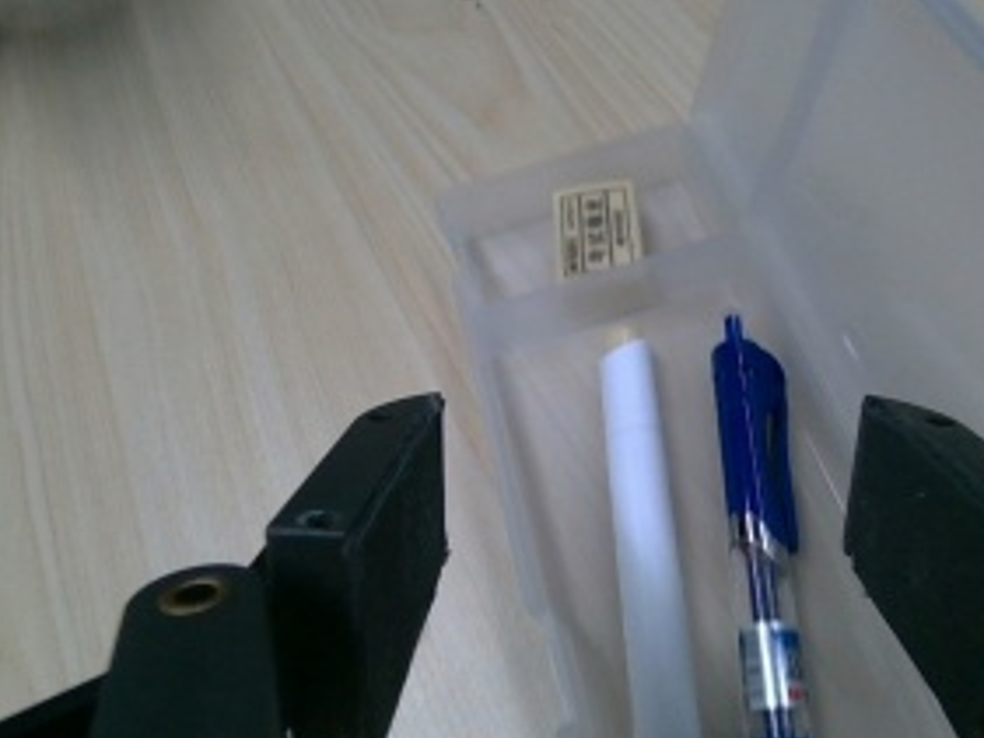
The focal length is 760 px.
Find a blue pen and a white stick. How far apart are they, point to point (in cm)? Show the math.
Blue pen: at (761, 550), depth: about 15.4 cm
White stick: at (656, 550), depth: about 15.7 cm
Gap across the image: about 2.1 cm
Depth gap = 15.7 - 15.4 = 0.3 cm
Straight-line distance = sqrt(gap across the image^2 + depth gap^2) = sqrt(2.1^2 + 0.3^2) = 2.1 cm
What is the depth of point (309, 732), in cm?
7.3
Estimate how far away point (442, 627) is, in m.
0.166
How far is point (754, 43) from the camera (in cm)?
17.3
